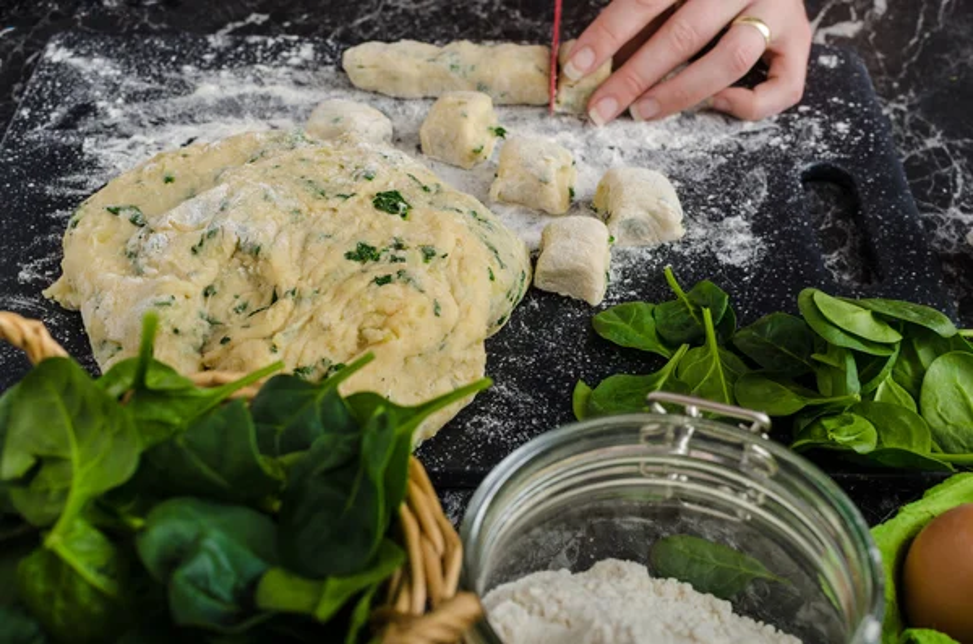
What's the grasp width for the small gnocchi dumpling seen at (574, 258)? 0.03m
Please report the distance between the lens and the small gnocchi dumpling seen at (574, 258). 0.63m
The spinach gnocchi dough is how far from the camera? 0.60m
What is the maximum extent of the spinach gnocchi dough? 0.17m
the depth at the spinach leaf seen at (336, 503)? 0.43m
